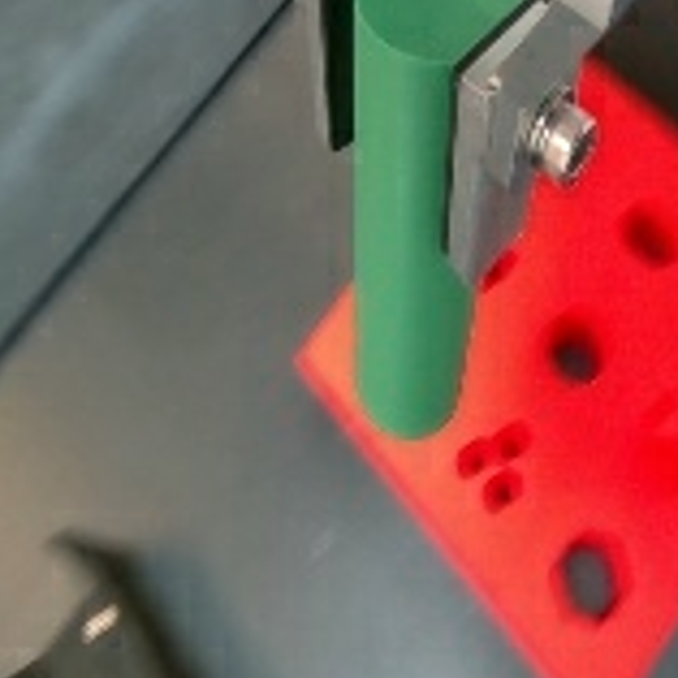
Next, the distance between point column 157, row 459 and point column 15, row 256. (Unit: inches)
Roughly 6.6 in in a straight line.
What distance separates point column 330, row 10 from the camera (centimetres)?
Maybe 13.3 cm.
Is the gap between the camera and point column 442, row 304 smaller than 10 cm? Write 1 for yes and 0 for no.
0
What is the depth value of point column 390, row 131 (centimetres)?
Looks like 12.5 cm.
